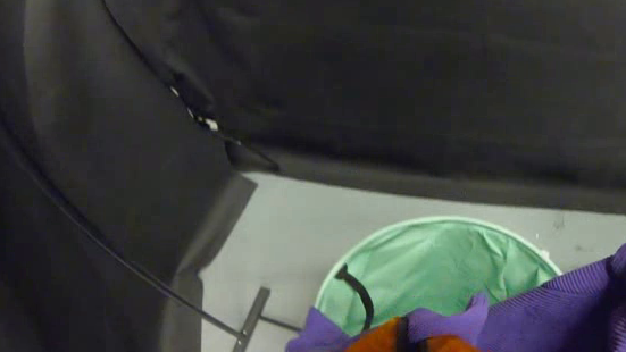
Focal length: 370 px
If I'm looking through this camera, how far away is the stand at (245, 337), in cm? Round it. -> 83 cm
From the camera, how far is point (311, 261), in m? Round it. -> 0.91 m
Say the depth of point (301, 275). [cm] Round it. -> 90 cm
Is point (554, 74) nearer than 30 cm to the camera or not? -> no
